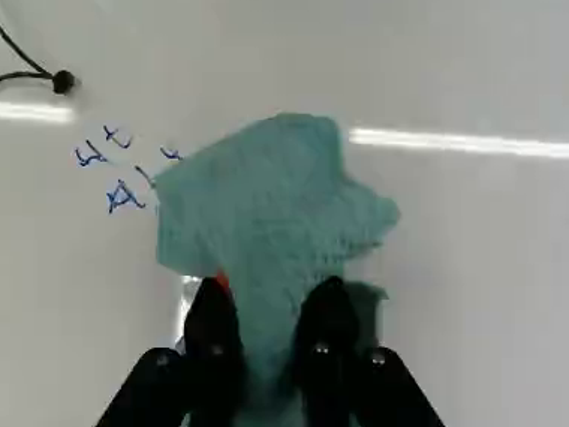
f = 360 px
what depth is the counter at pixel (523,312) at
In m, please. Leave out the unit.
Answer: 0.282
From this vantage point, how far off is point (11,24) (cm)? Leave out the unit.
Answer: 27.0
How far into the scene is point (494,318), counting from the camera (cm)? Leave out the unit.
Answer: 27.8
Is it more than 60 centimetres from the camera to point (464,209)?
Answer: No
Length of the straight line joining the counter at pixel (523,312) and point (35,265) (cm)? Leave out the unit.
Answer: 35.9
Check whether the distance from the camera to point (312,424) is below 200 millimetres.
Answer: Yes
